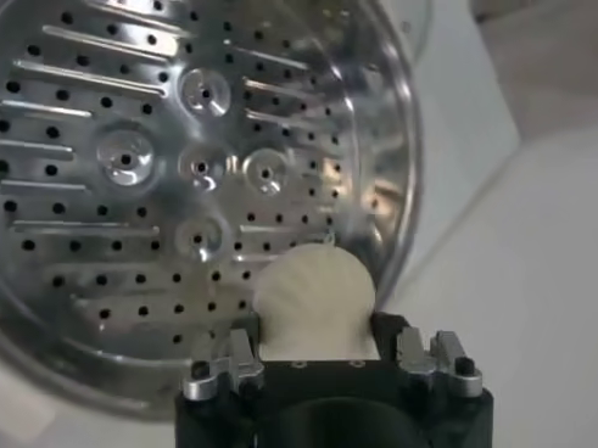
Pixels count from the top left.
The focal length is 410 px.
If I drew a straight line from the surface at 184,179 to the perforated tray located at 151,183, how long would it be?
2.4 cm

Which is farther away in this picture, the surface at 184,179 or the surface at 7,285?
The surface at 184,179

Is the perforated tray located at 151,183 nearer the camera than the surface at 443,118, or is it the reverse?
The perforated tray located at 151,183

How far into the scene is the surface at 124,248, counting from the camera?
27.8 cm

